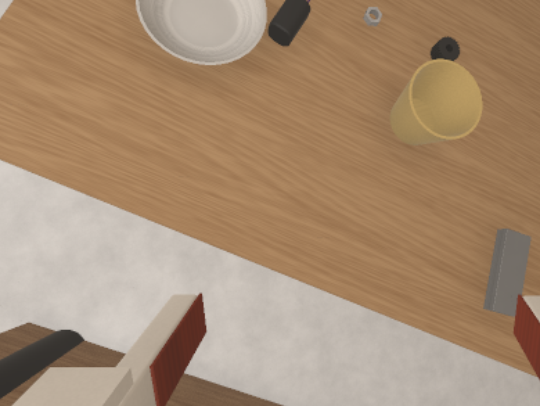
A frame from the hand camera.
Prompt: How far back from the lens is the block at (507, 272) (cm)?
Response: ~47.8 cm

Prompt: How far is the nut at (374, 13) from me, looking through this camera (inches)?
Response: ~20.1 in

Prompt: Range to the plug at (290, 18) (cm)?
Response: ~46.1 cm

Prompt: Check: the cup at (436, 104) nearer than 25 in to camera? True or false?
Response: true

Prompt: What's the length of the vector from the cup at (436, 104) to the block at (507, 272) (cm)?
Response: ~22.2 cm

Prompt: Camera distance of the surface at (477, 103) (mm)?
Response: ~434 mm

